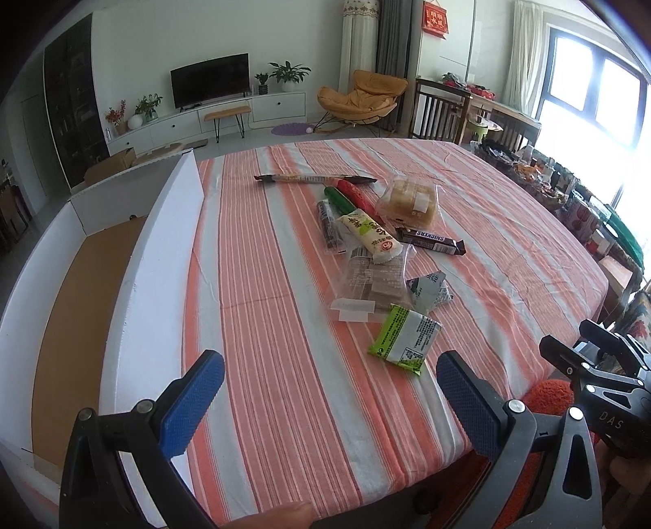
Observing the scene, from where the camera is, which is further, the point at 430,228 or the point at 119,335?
the point at 430,228

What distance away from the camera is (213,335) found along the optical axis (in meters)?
0.235

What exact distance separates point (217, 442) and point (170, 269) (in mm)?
179

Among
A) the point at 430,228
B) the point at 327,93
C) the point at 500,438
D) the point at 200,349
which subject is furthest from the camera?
the point at 327,93

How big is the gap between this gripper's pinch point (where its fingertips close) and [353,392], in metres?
0.101

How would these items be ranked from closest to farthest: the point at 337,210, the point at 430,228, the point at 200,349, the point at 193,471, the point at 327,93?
the point at 193,471 → the point at 200,349 → the point at 430,228 → the point at 337,210 → the point at 327,93

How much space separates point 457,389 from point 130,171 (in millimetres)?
503

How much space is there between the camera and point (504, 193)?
0.496 meters

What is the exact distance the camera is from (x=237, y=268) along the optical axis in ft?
0.972

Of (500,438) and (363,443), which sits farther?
(363,443)

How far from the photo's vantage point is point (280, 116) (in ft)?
7.509

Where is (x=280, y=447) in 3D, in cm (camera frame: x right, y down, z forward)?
(-3.9, 13.7, 16.9)

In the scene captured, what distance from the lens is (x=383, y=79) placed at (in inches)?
72.17

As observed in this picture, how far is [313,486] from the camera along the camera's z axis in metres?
0.148

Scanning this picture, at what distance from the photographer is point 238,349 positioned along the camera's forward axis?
22.7 centimetres

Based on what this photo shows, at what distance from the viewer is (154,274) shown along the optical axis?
0.189 metres

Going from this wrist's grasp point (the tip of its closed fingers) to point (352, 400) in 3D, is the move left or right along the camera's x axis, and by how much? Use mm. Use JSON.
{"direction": "right", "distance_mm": 21}

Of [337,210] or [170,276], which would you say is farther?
[337,210]

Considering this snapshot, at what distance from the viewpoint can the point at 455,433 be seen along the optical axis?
0.174 m

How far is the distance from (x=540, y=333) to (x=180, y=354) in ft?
1.415

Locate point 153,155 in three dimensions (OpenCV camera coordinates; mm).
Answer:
(-1803, -1275, 1876)

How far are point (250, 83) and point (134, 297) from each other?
290.4cm

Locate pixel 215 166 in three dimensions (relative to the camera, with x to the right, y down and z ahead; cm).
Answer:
(-26.8, -26.7, 50.6)

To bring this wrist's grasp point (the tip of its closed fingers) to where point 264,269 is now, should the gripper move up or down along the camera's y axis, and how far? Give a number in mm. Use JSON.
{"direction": "up", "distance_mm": 47}

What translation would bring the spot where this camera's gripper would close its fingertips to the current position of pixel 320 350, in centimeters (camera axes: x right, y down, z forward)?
(-0.7, 3.2, 10.1)

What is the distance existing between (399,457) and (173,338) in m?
0.232
